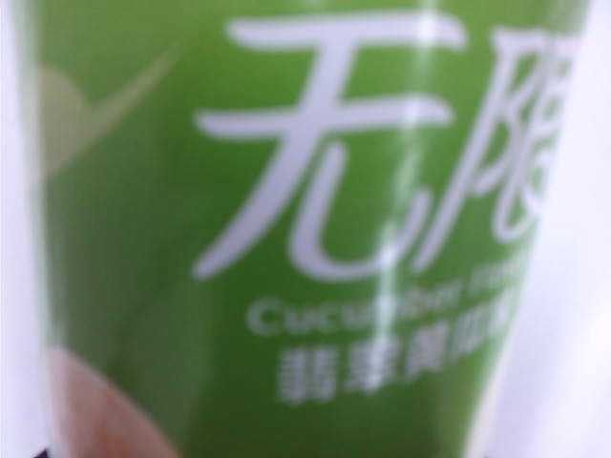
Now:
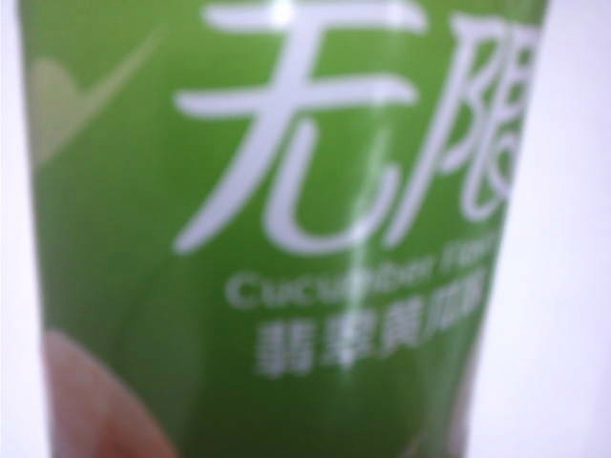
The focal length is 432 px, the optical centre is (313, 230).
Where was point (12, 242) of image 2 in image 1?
out of view
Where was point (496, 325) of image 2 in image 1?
out of view
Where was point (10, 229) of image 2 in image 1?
out of view
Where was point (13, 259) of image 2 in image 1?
out of view
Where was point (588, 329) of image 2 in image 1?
out of view
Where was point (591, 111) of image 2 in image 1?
out of view
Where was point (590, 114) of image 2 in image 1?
out of view
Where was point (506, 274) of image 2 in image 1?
out of view
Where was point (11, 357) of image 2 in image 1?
out of view
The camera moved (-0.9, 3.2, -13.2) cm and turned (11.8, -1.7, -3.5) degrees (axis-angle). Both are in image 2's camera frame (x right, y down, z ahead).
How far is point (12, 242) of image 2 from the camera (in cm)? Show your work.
In image 1: out of view, so can't triangulate
Depth ≈ 24.9 cm
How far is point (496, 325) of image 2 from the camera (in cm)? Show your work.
In image 1: out of view, so can't triangulate
Depth ≈ 23.6 cm
